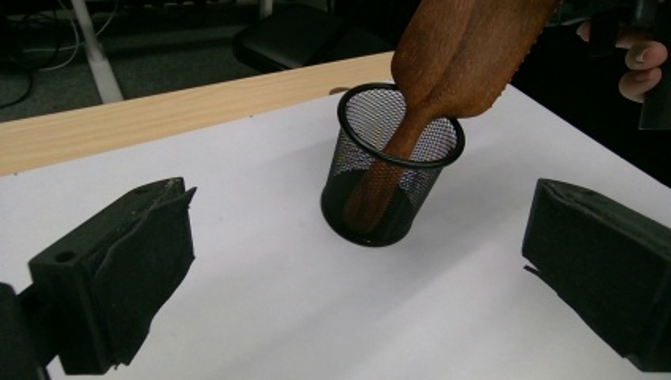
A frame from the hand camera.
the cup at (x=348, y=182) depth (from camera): 24.6cm
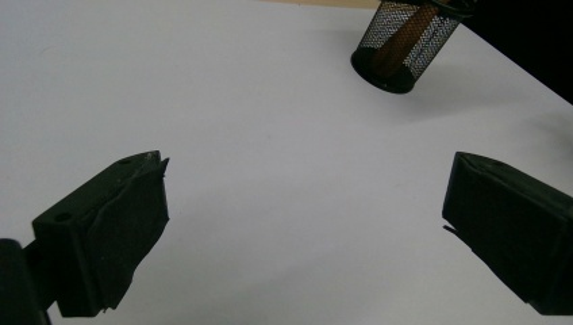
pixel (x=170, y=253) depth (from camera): 15.6cm
